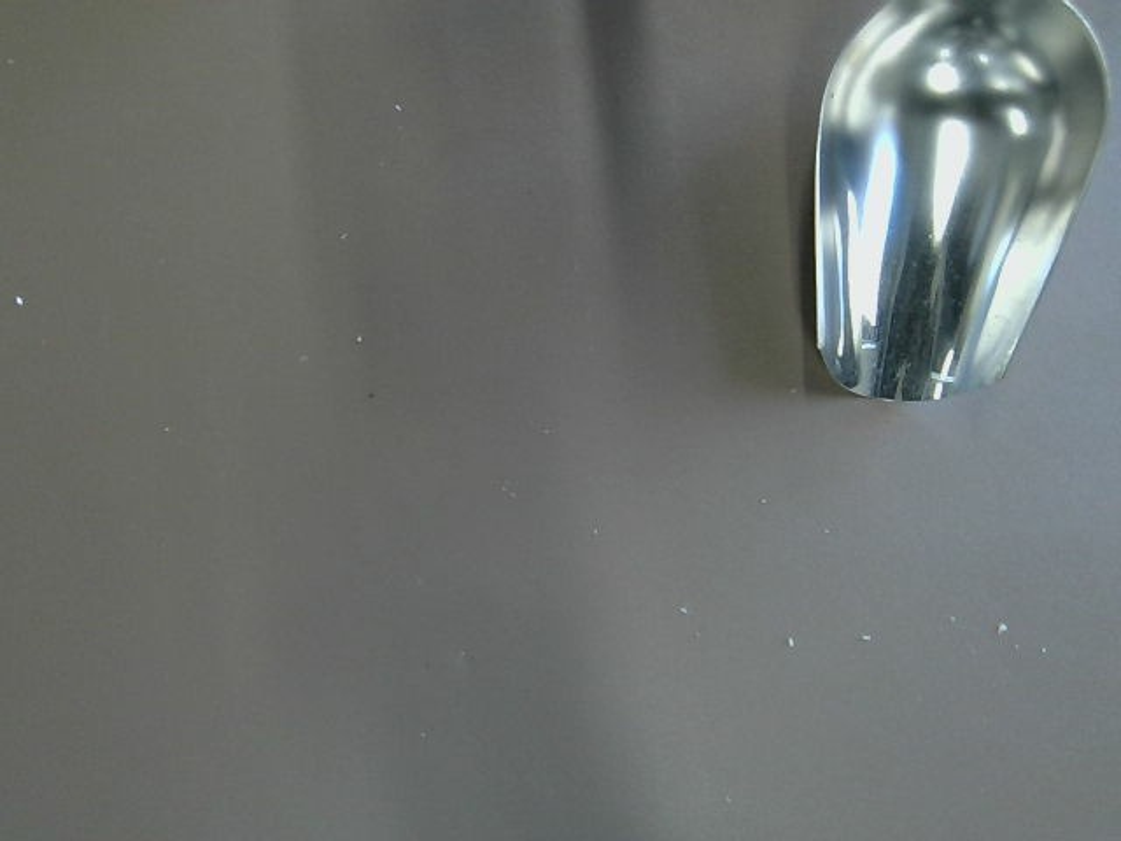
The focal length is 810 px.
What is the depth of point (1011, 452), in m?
0.311
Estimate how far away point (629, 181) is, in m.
0.322
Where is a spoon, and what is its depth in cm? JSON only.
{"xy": [964, 109], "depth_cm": 29.1}
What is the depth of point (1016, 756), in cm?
30.7
